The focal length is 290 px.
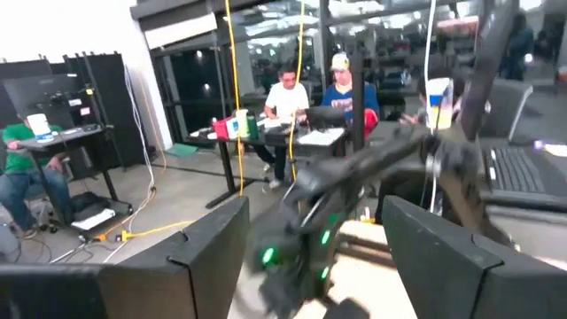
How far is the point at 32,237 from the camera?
2903mm

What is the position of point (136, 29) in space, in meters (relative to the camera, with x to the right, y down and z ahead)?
(-2.479, -2.200, 4.714)

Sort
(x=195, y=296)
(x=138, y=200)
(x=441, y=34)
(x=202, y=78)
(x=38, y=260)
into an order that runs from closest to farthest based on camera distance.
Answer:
(x=195, y=296) → (x=38, y=260) → (x=441, y=34) → (x=138, y=200) → (x=202, y=78)

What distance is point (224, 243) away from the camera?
80 mm

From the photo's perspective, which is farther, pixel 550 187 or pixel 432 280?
pixel 550 187

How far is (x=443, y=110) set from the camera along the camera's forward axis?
4.535 feet

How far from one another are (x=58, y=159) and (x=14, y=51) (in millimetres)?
1915

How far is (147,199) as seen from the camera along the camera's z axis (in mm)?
3536

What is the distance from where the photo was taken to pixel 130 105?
430.2cm

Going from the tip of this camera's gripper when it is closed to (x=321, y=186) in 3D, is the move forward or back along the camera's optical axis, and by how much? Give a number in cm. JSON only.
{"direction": "forward", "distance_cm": 26.9}

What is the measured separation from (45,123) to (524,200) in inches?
133.80

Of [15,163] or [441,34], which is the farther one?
[441,34]

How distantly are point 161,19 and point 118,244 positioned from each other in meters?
3.702

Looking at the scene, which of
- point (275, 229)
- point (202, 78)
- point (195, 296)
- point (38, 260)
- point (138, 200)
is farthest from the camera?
point (202, 78)

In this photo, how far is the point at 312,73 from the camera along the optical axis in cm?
380.3

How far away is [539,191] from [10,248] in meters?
3.543

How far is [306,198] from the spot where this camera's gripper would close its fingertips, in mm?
286

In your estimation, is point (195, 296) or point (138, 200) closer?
point (195, 296)

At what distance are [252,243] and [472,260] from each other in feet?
1.146

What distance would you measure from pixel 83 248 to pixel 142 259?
10.746 ft

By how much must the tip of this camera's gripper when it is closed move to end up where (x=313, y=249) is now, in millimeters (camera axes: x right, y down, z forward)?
(28, 103, 292)

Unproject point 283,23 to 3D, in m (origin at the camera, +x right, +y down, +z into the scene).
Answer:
(-0.042, -1.878, 3.864)

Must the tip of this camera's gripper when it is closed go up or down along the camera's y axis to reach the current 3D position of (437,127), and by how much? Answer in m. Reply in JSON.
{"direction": "up", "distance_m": 0.188}

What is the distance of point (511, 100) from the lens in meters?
1.879

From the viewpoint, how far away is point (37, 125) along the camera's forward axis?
252.1cm

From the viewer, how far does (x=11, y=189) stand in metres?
2.663

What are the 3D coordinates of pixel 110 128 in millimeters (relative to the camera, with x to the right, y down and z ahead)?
(-1719, -325, 2780)
